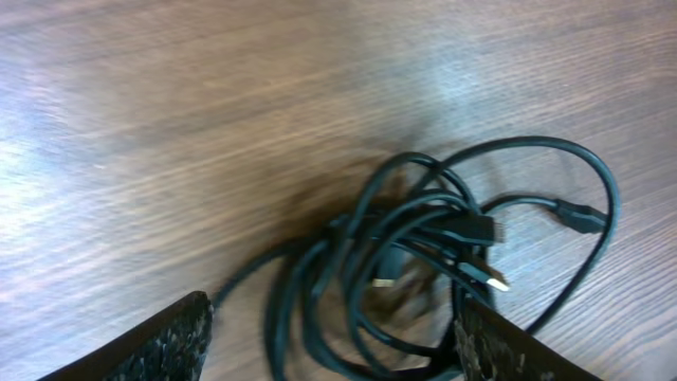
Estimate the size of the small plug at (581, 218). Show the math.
Real size ≈ 3.9 cm
Opposite edges: (553, 211), (605, 224)
Apparent size = √((605 − 553)² + (224 − 211)²) = 54 px
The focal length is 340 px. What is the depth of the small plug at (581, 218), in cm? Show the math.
Depth = focal length × real size ÷ apparent size = 340 × 3.9 ÷ 54 = 24.6 cm
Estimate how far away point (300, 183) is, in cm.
17.0
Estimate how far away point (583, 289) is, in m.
0.275
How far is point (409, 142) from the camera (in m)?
0.188
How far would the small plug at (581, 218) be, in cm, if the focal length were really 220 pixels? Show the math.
Depth = focal length × real size ÷ apparent size = 220 × 3.9 ÷ 54 = 15.9 cm
